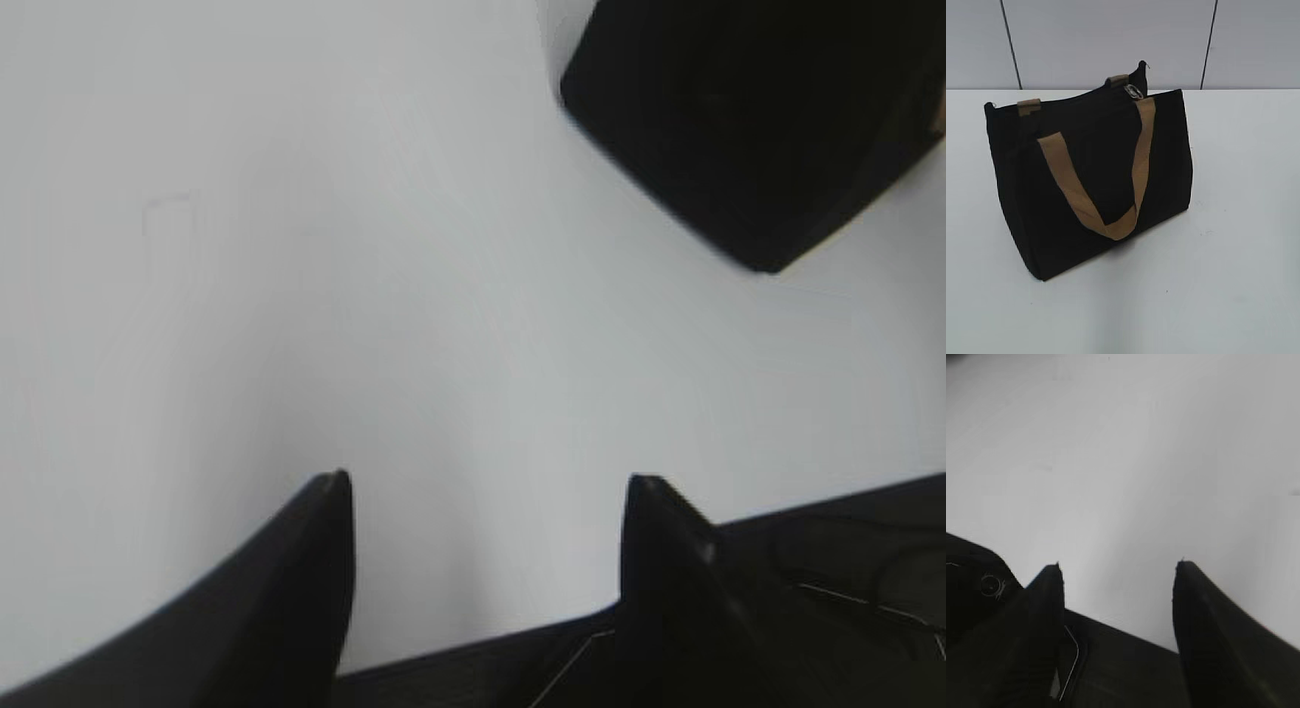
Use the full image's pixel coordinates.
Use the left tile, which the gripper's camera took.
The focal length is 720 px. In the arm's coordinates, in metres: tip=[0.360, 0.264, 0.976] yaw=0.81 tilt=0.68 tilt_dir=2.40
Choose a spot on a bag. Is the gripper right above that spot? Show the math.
Bag: pixel (754, 118)
Spot straight below the gripper: (488, 557)
Offset right in the image ≈ 0.110 m
Offset up in the image ≈ 0.173 m
Image right, in the arm's axes = (cos(yaw), sin(yaw)) = (cos(0.81), sin(0.81)) = (0.689, 0.724)
Image up, in the arm's axes = (-sin(yaw), cos(yaw)) = (-0.724, 0.689)
Move = offset right · image right + offset up · image up = 0.110 · (0.689, 0.724) + 0.173 · (-0.724, 0.689) = (-0.049, 0.199) m
Target = tip + move = (0.360, 0.264) + (-0.049, 0.199) = (0.311, 0.463) m
Distance to move = √((-0.049)² + 0.199²) = 0.205 m
Lined up (within 0.02 m)? 0.205 ≥ 0.02, so no
